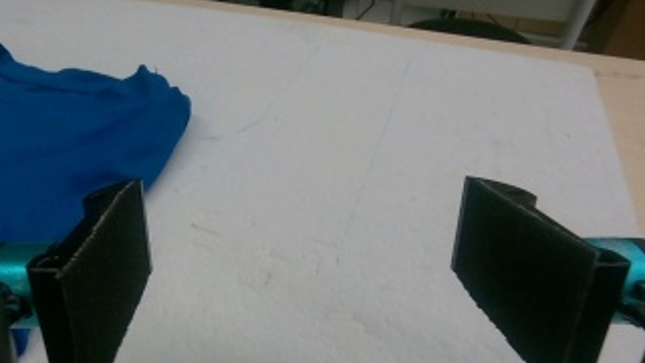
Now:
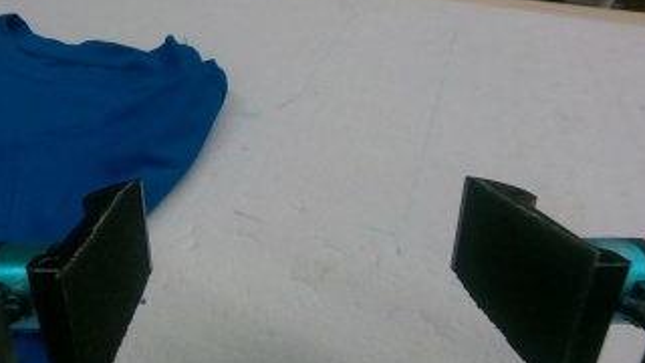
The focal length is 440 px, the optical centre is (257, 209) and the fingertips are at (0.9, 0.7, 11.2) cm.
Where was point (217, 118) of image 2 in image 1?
[181, 140]
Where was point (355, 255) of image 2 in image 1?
[298, 263]
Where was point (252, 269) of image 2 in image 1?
[203, 275]
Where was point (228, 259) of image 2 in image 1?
[182, 266]
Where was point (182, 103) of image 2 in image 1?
[148, 126]
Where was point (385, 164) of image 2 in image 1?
[333, 182]
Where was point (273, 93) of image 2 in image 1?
[235, 119]
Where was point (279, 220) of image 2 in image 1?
[231, 232]
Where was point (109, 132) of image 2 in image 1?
[80, 151]
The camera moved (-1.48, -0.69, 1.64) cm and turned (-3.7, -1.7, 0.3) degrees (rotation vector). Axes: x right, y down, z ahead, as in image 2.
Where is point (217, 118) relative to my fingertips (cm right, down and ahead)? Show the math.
In image 1: (181, 140)
Lens distortion: small
Without the rotation = (181, 140) rotated by (3.7, 1.7, -0.3) degrees = (193, 111)
Parallax in x = 193 − 217 = -24 px
Pixels from centre = 193 − 257 = -64 px
Depth = (focal length × move right − pixels from centre × move ahead) ÷ parallax = (440 × (-1.48) − (-64) × 1.64) ÷ (-24) = (-651.2 − (-104.96)) ÷ (-24) = -546.24 ÷ (-24) = 22.8 cm
Right of the camera = (x − centre x) × depth ÷ focal length = (217 − 257) × 22.8 ÷ 440 = -2.1 cm
Down from the camera = (y − centre y) × depth ÷ focal length = (118 − 209) × 22.8 ÷ 440 = -4.7 cm
Offset = (right, down, depth) − fingertips = (-2.1, -4.7, 22.8) − (0.9, 0.7, 11.2) = (-3.0, -5.4, 11.6) cm
Between the fingers? no
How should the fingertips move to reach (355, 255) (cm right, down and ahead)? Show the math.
In image 1: (298, 263)
Lens distortion: small
Without the rotation = (298, 263) rotated by (3.7, 1.7, -0.3) degrees = (311, 234)
Parallax in x = 311 − 355 = -44 px
Pixels from centre = 311 − 257 = 54 px
Depth = (focal length × move right − pixels from centre × move ahead) ÷ parallax = (440 × (-1.48) − 54 × 1.64) ÷ (-44) = (-651.2 − 88.56) ÷ (-44) = -739.76 ÷ (-44) = 16.8 cm
Right of the camera = (x − centre x) × depth ÷ focal length = (355 − 257) × 16.8 ÷ 440 = 3.7 cm
Down from the camera = (y − centre y) × depth ÷ focal length = (255 − 209) × 16.8 ÷ 440 = 1.8 cm
Offset = (right, down, depth) − fingertips = (3.7, 1.8, 16.8) − (0.9, 0.7, 11.2) = (2.8, 1.1, 5.6) cm
Between the fingers? no
